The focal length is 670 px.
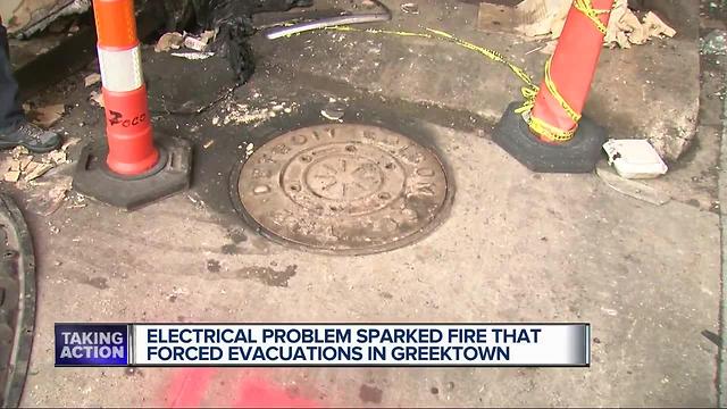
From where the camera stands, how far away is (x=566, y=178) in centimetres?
326

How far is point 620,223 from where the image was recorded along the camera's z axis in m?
3.03

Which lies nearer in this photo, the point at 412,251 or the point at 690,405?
the point at 690,405

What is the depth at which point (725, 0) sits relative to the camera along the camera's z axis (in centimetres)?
479

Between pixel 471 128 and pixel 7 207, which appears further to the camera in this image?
pixel 471 128

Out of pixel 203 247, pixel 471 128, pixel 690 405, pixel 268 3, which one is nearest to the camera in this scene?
pixel 690 405

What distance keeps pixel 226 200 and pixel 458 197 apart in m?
1.06

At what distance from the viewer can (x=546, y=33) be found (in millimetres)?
4227

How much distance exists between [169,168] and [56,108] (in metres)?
0.88

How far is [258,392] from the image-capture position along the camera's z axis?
90.9 inches

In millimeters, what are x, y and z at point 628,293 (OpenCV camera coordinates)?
(1065, 358, 2707)

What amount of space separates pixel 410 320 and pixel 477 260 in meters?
0.45

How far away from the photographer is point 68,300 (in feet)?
8.42

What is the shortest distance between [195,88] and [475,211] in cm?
173

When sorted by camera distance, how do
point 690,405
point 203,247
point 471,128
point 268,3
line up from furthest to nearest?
point 268,3, point 471,128, point 203,247, point 690,405

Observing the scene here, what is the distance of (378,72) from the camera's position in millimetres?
3887

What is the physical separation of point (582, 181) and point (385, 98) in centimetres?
115

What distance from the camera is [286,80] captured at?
3832mm

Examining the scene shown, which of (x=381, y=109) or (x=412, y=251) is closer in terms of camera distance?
(x=412, y=251)

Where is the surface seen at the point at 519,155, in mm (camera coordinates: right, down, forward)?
(773, -245, 3338)

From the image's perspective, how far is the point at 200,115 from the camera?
354 centimetres

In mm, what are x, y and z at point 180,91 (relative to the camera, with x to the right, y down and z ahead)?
(-1008, -621, 3707)

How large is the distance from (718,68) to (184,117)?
3205 millimetres
